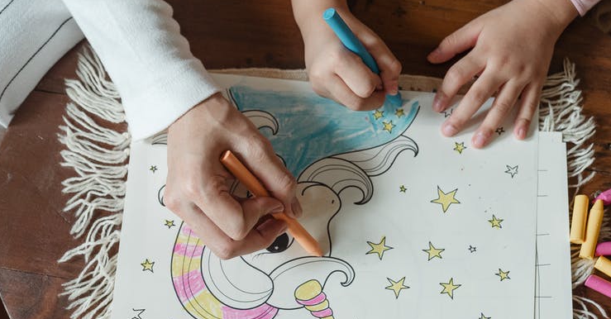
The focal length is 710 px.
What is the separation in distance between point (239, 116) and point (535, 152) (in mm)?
275

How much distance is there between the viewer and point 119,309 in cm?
60

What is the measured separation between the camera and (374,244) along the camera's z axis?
2.04 ft

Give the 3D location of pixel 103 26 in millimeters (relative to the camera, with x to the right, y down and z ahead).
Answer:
(-179, -118, 630)

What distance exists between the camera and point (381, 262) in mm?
616

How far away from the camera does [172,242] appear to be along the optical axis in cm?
62

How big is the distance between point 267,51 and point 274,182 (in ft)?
0.53

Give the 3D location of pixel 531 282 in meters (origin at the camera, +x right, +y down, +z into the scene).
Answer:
(0.19, 0.11, 0.62)

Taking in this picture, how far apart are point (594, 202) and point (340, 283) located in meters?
0.24

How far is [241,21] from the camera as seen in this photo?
0.71 m

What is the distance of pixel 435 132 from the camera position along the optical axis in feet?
2.18

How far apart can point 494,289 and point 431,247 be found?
6 cm

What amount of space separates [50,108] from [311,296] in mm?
299

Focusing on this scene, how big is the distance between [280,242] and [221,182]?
0.26 feet

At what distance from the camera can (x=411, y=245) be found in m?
0.62

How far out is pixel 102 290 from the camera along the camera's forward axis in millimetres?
605

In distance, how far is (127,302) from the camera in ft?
1.96

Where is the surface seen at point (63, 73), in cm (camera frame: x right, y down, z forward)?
(-23, -8, 68)
